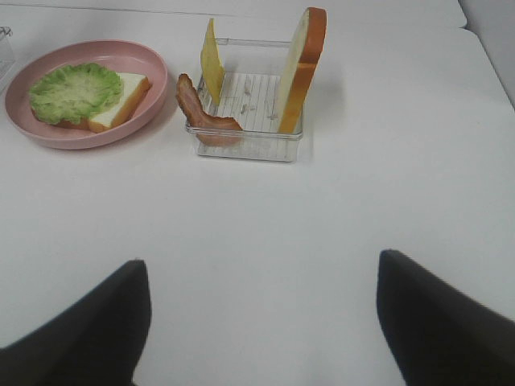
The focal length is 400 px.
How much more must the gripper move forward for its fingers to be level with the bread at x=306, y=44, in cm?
Approximately 33.2 cm.

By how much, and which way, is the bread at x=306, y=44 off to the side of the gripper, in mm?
Right 57 mm.

